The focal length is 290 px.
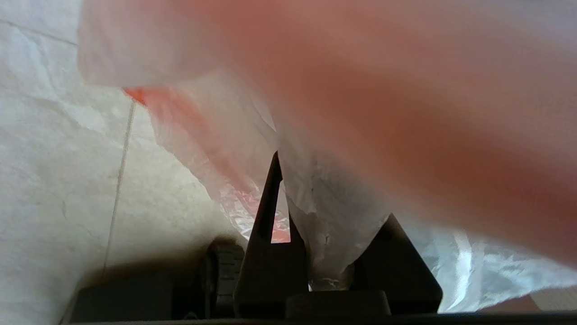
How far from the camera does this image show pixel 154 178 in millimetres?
436

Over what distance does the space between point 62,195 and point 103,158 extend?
10.3cm

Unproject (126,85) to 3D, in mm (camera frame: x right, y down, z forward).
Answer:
(-180, -91, 326)

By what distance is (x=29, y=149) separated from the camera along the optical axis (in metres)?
0.367

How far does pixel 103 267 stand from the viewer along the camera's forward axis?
1.866 ft

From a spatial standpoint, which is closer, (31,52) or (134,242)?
(31,52)

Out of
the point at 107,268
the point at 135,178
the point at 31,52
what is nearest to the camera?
the point at 31,52

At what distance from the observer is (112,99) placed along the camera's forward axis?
338mm

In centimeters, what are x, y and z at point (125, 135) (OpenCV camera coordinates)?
(-20.8, -4.1, 37.6)

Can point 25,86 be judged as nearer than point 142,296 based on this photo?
Yes

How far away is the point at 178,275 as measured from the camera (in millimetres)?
613

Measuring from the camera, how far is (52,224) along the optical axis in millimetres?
464

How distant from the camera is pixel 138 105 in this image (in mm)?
349

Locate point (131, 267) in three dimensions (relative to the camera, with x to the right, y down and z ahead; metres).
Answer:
(-0.312, 0.202, 0.585)

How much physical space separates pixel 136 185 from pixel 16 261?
289 millimetres

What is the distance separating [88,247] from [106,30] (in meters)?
0.402

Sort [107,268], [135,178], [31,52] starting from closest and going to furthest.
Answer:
1. [31,52]
2. [135,178]
3. [107,268]

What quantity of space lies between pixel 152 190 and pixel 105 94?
169 millimetres

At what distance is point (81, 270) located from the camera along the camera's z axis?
1.839 feet

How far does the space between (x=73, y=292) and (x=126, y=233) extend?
23.7cm

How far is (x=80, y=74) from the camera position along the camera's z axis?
0.313m

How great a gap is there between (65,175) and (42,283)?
0.317 metres

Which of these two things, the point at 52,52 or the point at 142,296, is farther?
the point at 142,296
